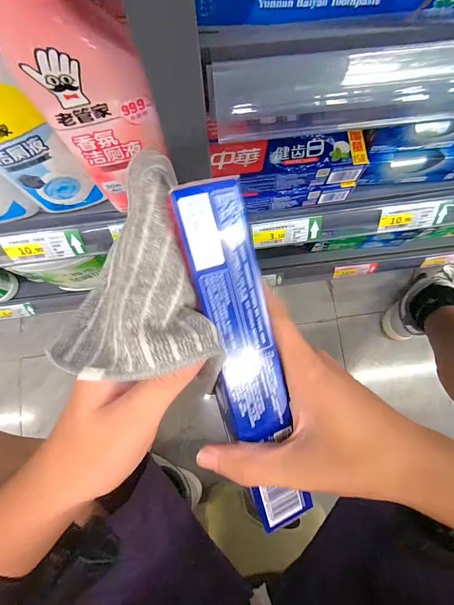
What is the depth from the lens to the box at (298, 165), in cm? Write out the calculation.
Opposite edges: (211, 168), (368, 158)
True size parallel to the image plane ≈ 18.2 cm
Size in pixels = √((368 − 211)² + (168 − 158)²) = 157 px
Focal length ≈ 300 px
Distance = focal length × true size ÷ size in pixels = 300 × 18.2 ÷ 157 = 34.8 cm
